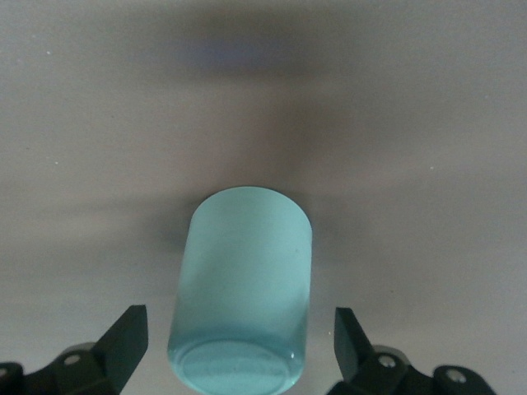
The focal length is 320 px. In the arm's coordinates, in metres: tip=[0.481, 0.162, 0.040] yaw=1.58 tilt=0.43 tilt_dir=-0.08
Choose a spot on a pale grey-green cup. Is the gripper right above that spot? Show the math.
Pale grey-green cup: pixel (243, 271)
Where the gripper would land: (244, 314)
Gap right in the image ≈ 0.001 m
Gap up in the image ≈ 0.040 m
Image right, in the arm's axes = (cos(yaw), sin(yaw)) = (cos(1.58), sin(1.58)) = (-0.009, 1.000)
Image up, in the arm's axes = (-sin(yaw), cos(yaw)) = (-1.000, -0.009)
Move = gap right × image right + gap up × image up = 0.001 × (-0.009, 1.000) + 0.040 × (-1.000, -0.009) = (-0.040, 0.001) m
New position = tip + move = (0.481, 0.162) + (-0.040, 0.001) = (0.441, 0.163) m
Distance to move = √((-0.040)² + 0.001²) = 0.040 m
Lined up (within 0.02 m)? 0.040 ≥ 0.02, so no
